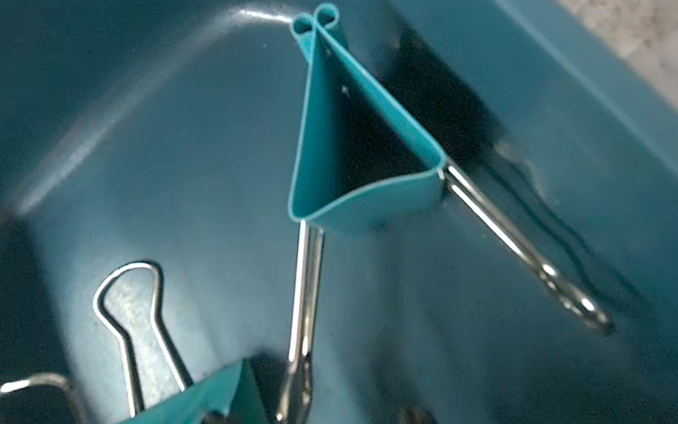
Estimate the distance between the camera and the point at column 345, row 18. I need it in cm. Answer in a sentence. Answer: The point at column 345, row 18 sits 13 cm from the camera.
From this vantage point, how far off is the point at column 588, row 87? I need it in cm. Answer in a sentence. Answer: The camera is separated from the point at column 588, row 87 by 7 cm.
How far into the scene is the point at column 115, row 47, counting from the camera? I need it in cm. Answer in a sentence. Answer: The point at column 115, row 47 is at a depth of 13 cm.
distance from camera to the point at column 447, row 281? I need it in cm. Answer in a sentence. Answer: The point at column 447, row 281 sits 13 cm from the camera.
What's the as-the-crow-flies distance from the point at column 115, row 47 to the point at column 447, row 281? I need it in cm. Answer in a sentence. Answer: The real-world distance between the point at column 115, row 47 and the point at column 447, row 281 is approximately 10 cm.
